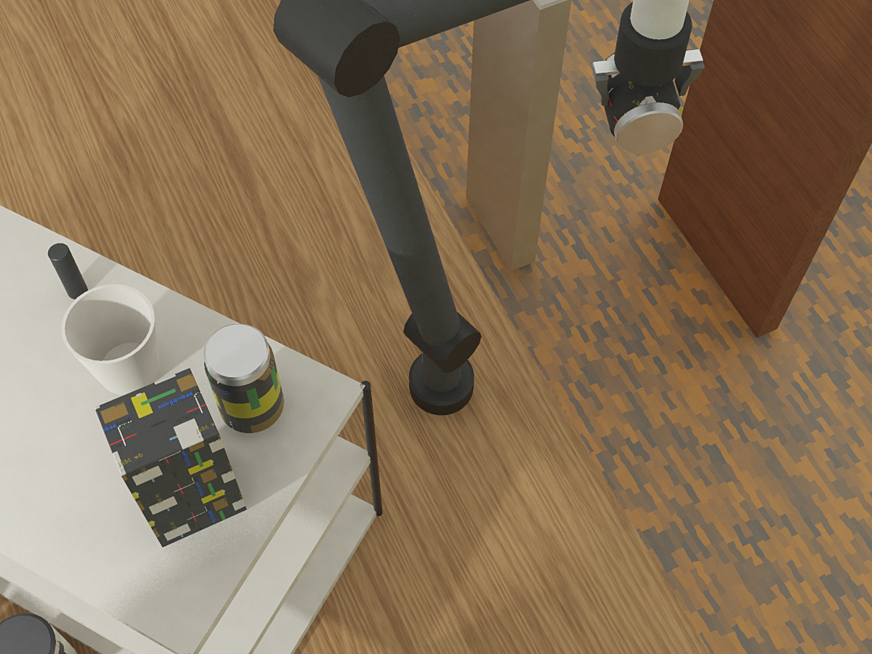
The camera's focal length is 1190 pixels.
[request] How much distance separates the camera from the cup seen at (113, 336)?
[A] 221.8 cm [B] 427.1 cm [C] 115.2 cm [D] 59.9 cm
[reply] C
[request] So how far away from us is the point at (257, 589) in this picture?
[A] 85.7 cm [B] 121.2 cm
[reply] B
[request] What's the z-distance of the point at (756, 127) from the camera?
[A] 344.4 cm [B] 223.0 cm
[reply] B
[request] How much distance lies between the cup seen at (113, 336) and the point at (257, 589), point to point?
[A] 14.7 cm [B] 29.6 cm [C] 59.5 cm
[reply] B
[request] What is the true 3D distance from the cylinder seen at (67, 270) to the jar seen at (243, 378)?
[A] 52.4 cm [B] 24.6 cm
[reply] B
[request] Tell me the distance from the camera to the jar seen at (243, 378).
[A] 102.8 cm [B] 64.2 cm
[reply] A
